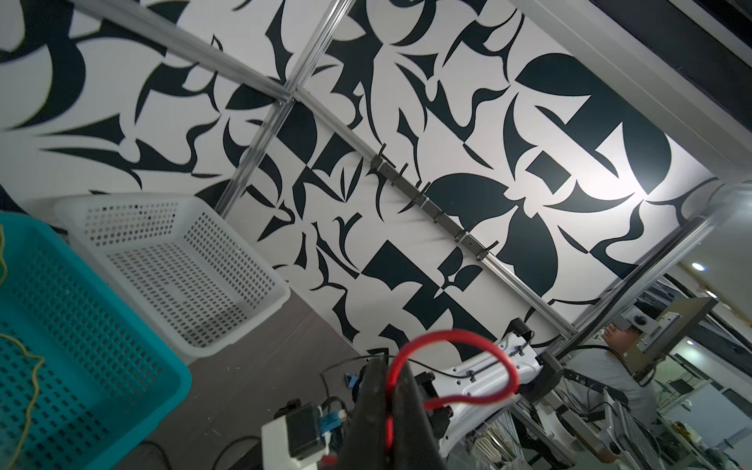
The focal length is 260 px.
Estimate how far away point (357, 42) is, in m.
0.714
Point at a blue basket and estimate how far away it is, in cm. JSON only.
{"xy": [113, 379], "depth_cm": 37.0}
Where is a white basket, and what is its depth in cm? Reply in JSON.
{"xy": [197, 282], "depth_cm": 59.5}
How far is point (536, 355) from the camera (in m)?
0.412
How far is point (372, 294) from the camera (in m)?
0.823
